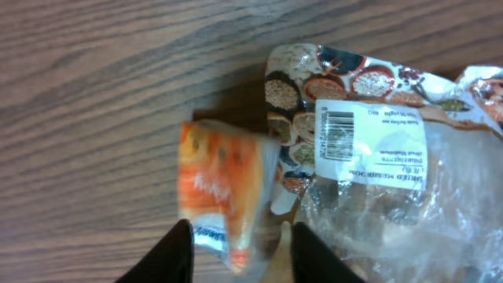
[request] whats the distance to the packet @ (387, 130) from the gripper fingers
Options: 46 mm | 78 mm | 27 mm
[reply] 78 mm
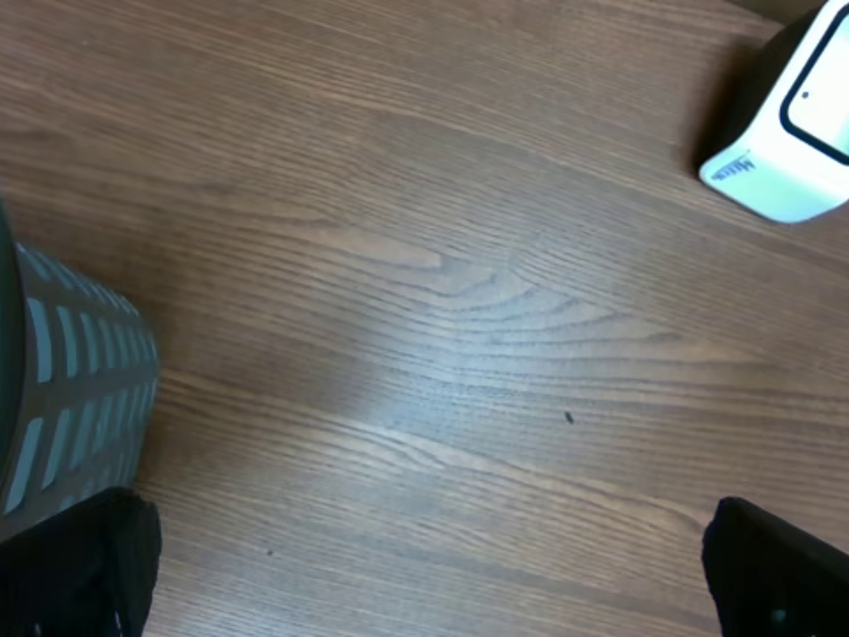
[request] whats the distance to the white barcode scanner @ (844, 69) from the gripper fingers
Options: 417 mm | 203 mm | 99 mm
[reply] 417 mm
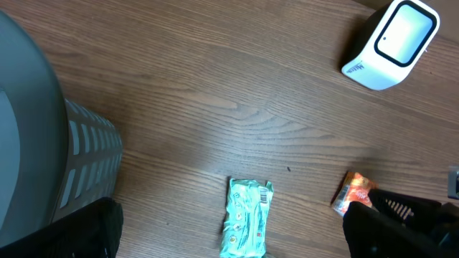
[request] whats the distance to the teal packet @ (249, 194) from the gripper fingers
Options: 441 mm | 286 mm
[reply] 286 mm
